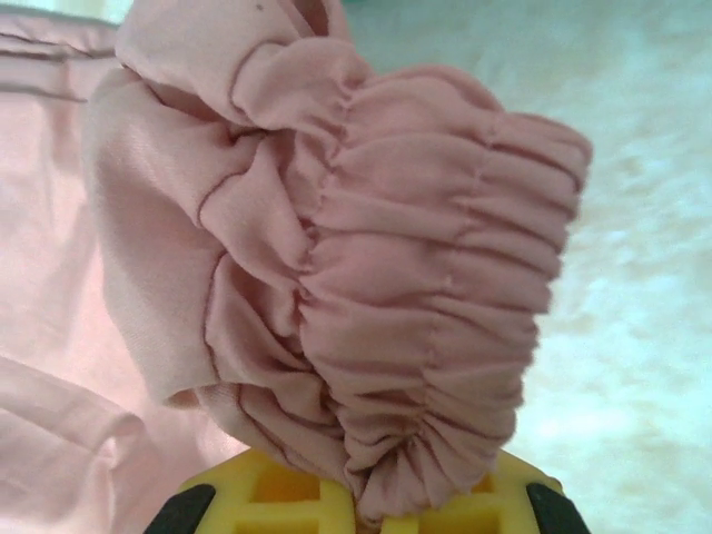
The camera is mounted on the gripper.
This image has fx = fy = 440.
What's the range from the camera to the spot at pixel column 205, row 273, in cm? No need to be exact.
8
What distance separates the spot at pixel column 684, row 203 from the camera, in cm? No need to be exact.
28
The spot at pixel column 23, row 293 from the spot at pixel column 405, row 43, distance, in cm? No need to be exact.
29
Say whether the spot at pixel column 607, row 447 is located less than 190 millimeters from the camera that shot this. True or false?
False
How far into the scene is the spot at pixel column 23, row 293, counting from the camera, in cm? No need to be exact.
28
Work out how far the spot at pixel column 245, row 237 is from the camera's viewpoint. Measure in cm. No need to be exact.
7
